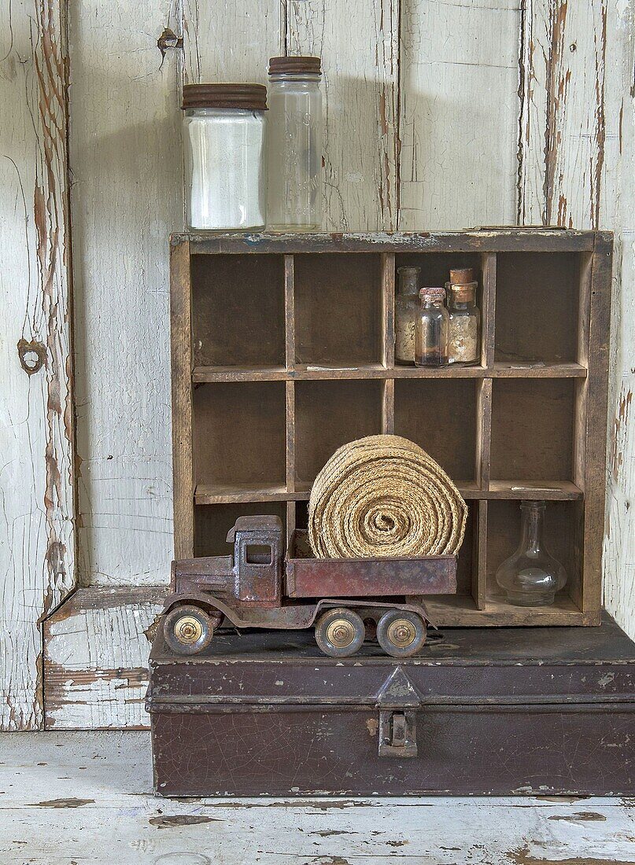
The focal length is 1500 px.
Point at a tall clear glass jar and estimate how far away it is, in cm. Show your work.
Pixel: (294, 144)
Endpoints: (294, 57), (294, 230)
Apparent span = 230 - 57 = 173 px
Physical span ≈ 16.7 cm
Distance from the camera = focal length · physical span / apparent span = 1500 · 16.7 / 173 = 144.8 cm
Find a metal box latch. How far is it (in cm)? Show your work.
Pixel: (398, 716)
Endpoints: (398, 667), (398, 757)
Apparent span = 757 - 667 = 90 px
Physical span ≈ 7.9 cm
Distance from the camera = focal length · physical span / apparent span = 1500 · 7.9 / 90 = 131.7 cm
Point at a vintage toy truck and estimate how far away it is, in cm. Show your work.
Pixel: (303, 594)
Endpoints: (173, 588), (453, 590)
Apparent span = √((453 - 173)² + (590 - 588)²) = 280 px
Physical span ≈ 25.0 cm
Distance from the camera = focal length · physical span / apparent span = 1500 · 25.0 / 280 = 133.9 cm
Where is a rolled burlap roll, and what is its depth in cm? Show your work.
Pixel: (383, 502)
Endpoints: (309, 501), (467, 508)
Apparent span = √((467 - 309)² + (508 - 501)²) = 158 px
Physical span ≈ 14.5 cm
Distance from the camera = focal length · physical span / apparent span = 1500 · 14.5 / 158 = 137.7 cm
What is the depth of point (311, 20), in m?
1.46
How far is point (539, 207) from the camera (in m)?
1.49
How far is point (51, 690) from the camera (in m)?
1.52
